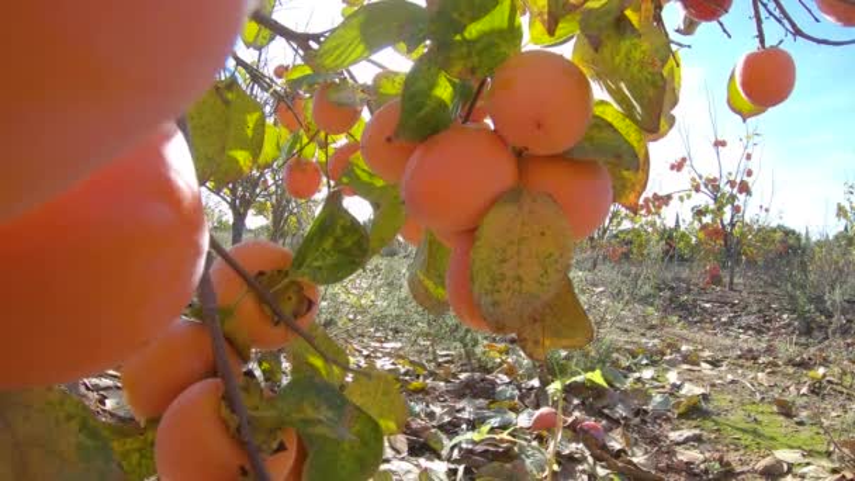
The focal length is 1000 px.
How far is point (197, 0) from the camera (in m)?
0.282
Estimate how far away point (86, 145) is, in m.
0.281
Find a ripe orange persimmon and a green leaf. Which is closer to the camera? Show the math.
Ripe orange persimmon: pixel (170, 367), depth ≈ 59.2 cm
Green leaf: pixel (519, 258), depth ≈ 51.8 cm
Compare the depths: 51.8 < 59.2
Closer to the camera: green leaf
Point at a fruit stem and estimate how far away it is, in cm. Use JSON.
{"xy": [274, 305], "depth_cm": 61.3}
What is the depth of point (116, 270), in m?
0.348
